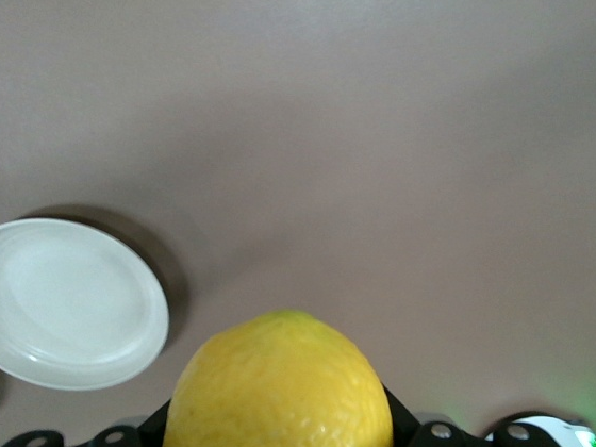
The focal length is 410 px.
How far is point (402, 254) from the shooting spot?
0.41m

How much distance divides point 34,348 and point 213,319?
0.17m

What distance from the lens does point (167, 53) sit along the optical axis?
1.087 ft

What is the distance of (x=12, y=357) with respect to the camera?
15.96 inches

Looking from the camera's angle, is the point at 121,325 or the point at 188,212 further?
the point at 121,325

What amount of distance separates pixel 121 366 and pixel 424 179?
354mm

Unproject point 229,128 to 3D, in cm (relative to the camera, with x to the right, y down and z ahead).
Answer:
(-5.9, -8.1, 35.7)

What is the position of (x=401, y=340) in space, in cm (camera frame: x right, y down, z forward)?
(11.7, 13.2, 45.8)

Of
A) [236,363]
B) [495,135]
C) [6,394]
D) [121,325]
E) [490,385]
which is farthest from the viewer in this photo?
[490,385]

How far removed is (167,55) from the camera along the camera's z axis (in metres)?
0.33

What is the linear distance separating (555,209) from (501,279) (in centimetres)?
9.0

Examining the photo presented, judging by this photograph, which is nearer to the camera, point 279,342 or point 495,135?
point 279,342

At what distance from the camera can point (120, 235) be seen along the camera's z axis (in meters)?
0.39

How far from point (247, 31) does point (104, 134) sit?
0.15 m

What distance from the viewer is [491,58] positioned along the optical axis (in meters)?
0.34

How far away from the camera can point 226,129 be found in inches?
14.06

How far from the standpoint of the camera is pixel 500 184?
1.281 ft

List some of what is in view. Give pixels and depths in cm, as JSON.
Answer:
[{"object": "lemon", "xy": [281, 401], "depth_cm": 11.3}]
